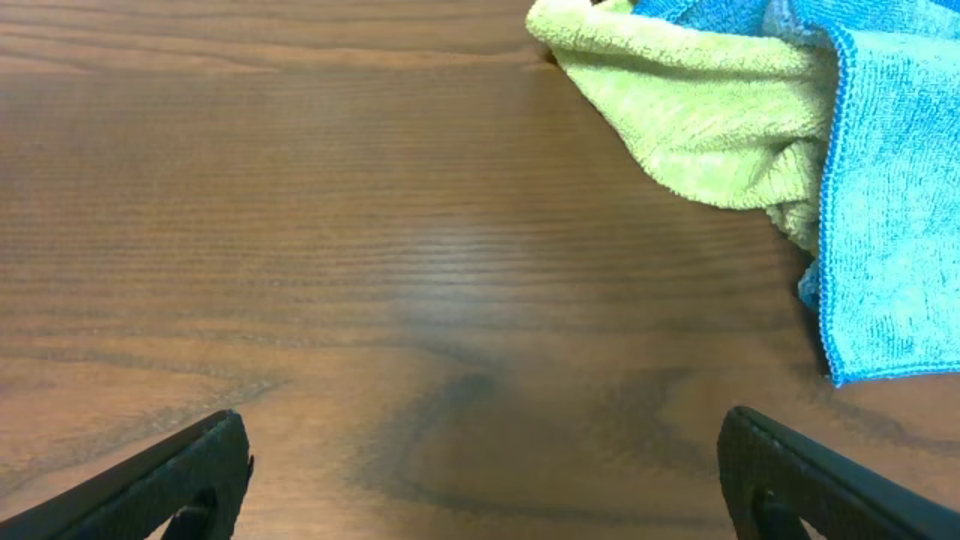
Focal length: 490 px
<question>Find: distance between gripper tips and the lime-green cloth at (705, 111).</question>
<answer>19.4 centimeters</answer>
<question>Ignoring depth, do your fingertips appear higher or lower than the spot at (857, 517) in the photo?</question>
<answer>higher</answer>
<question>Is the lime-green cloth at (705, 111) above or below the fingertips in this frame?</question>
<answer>above</answer>
